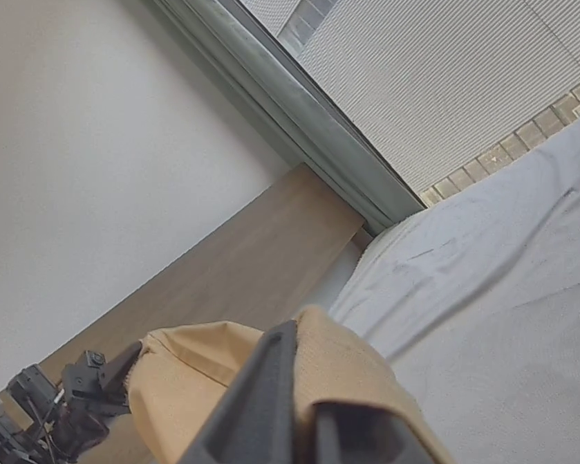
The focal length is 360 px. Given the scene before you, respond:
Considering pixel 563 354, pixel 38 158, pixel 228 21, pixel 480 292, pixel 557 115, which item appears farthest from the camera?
pixel 228 21

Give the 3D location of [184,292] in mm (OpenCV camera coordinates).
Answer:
(-333, 201, 1150)

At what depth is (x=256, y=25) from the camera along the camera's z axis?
4.848 feet

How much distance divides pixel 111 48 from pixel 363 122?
120.9 cm

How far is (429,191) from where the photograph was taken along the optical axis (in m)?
1.429

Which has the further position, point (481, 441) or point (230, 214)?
point (230, 214)

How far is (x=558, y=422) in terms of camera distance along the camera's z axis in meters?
0.349

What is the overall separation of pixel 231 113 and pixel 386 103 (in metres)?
0.721

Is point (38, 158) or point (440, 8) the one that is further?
point (38, 158)

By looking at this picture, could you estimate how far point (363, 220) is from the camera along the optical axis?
1.597 m

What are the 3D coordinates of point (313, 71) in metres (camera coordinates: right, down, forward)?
(0.103, -0.700, 1.470)

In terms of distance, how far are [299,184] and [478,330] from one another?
3.452 feet

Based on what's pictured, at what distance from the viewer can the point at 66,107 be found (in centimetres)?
121.9

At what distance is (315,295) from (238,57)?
1.032 m

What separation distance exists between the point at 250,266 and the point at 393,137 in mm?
766

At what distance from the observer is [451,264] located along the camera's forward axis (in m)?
0.877

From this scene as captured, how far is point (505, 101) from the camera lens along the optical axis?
105.3 cm

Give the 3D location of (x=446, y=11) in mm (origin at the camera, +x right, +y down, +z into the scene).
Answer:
(541, -724, 997)

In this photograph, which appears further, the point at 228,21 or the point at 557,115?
the point at 228,21

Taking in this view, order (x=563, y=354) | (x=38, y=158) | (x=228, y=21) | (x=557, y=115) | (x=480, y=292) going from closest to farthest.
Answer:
(x=563, y=354)
(x=480, y=292)
(x=557, y=115)
(x=38, y=158)
(x=228, y=21)

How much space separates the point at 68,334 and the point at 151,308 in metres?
0.260

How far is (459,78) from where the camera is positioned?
3.637 ft

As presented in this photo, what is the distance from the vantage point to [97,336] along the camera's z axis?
98.0 cm
